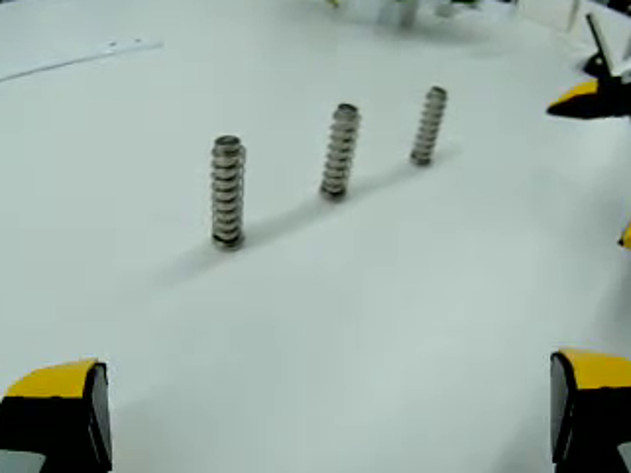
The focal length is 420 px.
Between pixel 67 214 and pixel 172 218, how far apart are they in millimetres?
64

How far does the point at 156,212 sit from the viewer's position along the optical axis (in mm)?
222

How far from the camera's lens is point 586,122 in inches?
17.35

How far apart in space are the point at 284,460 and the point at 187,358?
2.23 inches

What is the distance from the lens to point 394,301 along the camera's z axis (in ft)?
0.648

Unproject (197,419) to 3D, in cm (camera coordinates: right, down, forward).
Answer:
(-4.3, 6.9, 14.0)

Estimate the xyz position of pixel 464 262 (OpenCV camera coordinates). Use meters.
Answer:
(0.083, 0.016, 0.223)

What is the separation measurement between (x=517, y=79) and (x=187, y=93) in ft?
1.536

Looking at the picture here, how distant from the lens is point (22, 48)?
0.411 meters

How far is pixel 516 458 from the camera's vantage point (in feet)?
0.447

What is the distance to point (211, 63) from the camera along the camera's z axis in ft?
1.348

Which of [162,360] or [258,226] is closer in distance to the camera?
[162,360]

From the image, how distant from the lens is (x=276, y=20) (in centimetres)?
60.0

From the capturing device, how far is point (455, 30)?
0.745 metres

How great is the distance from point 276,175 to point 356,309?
0.113 metres

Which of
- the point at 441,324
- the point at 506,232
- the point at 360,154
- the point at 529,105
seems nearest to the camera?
the point at 441,324

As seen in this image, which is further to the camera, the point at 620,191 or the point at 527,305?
the point at 620,191

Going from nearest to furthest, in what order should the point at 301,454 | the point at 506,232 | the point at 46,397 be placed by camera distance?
the point at 46,397 → the point at 301,454 → the point at 506,232

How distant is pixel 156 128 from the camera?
0.961ft

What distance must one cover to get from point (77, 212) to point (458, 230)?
227mm

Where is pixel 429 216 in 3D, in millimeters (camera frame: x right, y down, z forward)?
(71, -11, 251)

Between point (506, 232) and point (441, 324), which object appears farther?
point (506, 232)

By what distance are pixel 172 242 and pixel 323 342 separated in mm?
93
